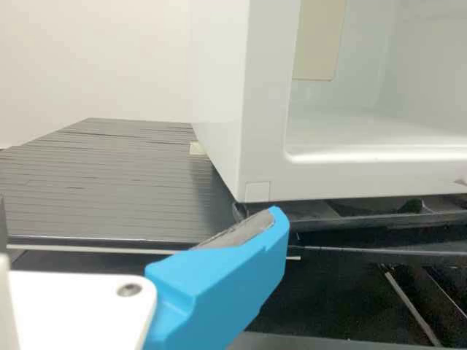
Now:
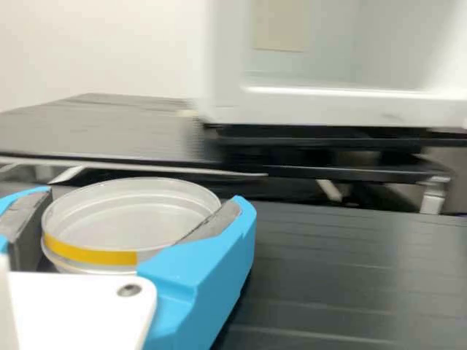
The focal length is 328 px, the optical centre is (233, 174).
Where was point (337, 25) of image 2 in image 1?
[371, 51]
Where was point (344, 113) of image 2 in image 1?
[408, 183]
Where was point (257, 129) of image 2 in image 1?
[298, 204]
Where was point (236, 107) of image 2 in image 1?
[275, 181]
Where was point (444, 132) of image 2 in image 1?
out of view
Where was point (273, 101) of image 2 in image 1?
[321, 173]
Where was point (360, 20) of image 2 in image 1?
[399, 48]
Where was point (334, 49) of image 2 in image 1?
[366, 79]
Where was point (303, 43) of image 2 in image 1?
[331, 72]
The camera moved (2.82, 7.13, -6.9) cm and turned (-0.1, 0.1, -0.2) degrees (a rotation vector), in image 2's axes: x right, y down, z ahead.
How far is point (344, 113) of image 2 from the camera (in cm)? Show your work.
In image 1: (408, 183)
Lens distortion: small
With the camera's turn undone = (408, 183) rotated by (0.1, -0.1, 0.2) degrees = (407, 183)
Disparity in y = 183 − 113 = 70 px
Pixels from centre = 183 − 174 = 9 px
Depth = (focal length × move down − pixels from centre × move ahead) / disparity = (328 × 7.13 − 9 × (-6.9)) / 70 = (2338.64 − (-62.1)) / 70 = 2400.74 / 70 = 34.3 cm
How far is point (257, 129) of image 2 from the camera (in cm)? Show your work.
In image 1: (298, 204)
Lens distortion: small
With the camera's turn undone = (298, 204) rotated by (0.1, -0.1, 0.2) degrees = (297, 204)
Disparity in y = 204 − 129 = 75 px
Pixels from centre = 204 − 174 = 30 px
Depth = (focal length × move down − pixels from centre × move ahead) / disparity = (328 × 7.13 − 30 × (-6.9)) / 75 = (2338.64 − (-207)) / 75 = 2545.64 / 75 = 33.9 cm
